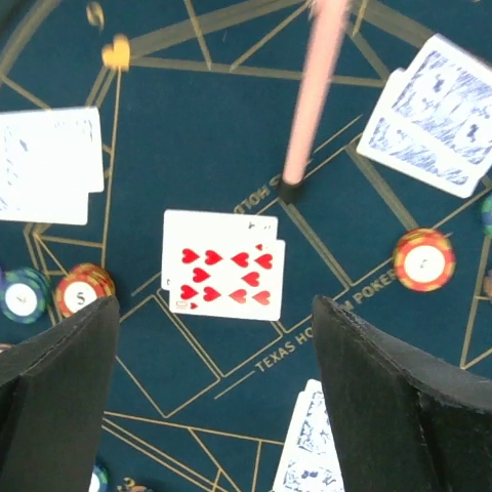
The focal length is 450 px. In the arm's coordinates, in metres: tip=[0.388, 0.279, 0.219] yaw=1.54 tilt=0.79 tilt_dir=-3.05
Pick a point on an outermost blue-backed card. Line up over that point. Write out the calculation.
Outermost blue-backed card: at (457, 103)
Spot straight below the gripper: (246, 278)
Error right in the image ≈ 0.152 m
Error up in the image ≈ 0.129 m
Image right, in the arm's axes = (cos(yaw), sin(yaw)) = (cos(1.54), sin(1.54)) = (0.031, 1.000)
Image up, in the arm's axes = (-sin(yaw), cos(yaw)) = (-1.000, 0.031)
Move = error right × image right + error up × image up = 0.152 × (0.031, 1.000) + 0.129 × (-1.000, 0.031) = (-0.124, 0.156) m
Target = tip + move = (0.388, 0.279) + (-0.124, 0.156) = (0.264, 0.435) m
Length of the move = √((-0.124)² + 0.156²) = 0.199 m
Lined up to begin with (within 0.02 m)? 0.199 ≥ 0.02, so no
